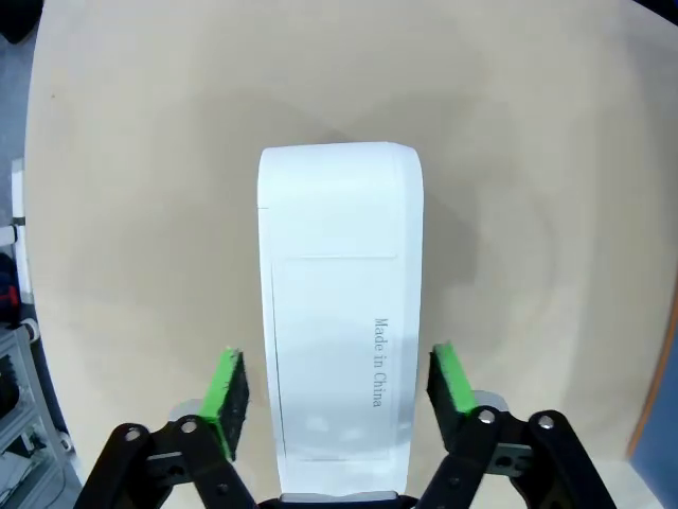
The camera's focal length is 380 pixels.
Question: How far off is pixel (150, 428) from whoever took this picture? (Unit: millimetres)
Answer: Somewhere near 190 mm.

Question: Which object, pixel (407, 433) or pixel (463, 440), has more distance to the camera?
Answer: It's pixel (407, 433).

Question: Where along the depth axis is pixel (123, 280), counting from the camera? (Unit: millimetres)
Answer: Roughly 170 mm.

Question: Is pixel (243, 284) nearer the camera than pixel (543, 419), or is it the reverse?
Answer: Pixel (543, 419) is in front.

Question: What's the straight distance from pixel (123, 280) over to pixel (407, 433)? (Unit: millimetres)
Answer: I'd say 151 mm.

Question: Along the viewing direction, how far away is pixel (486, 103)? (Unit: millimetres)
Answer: Roughly 163 mm.

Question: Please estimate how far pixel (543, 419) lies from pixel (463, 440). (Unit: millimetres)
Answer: Around 28 mm, point to point.

